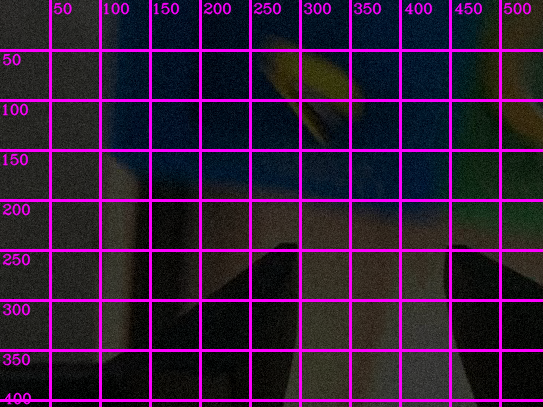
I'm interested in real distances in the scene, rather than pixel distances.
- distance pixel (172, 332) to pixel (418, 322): 171 mm
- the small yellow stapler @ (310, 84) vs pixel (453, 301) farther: the small yellow stapler @ (310, 84)
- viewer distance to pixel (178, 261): 241 mm
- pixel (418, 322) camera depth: 218 mm
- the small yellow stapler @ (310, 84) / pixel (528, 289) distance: 131 mm
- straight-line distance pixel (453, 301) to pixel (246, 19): 157 mm
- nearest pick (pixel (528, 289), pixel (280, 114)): pixel (528, 289)
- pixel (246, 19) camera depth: 208 mm
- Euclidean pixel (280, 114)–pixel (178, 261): 87 mm
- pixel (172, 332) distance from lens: 71 mm
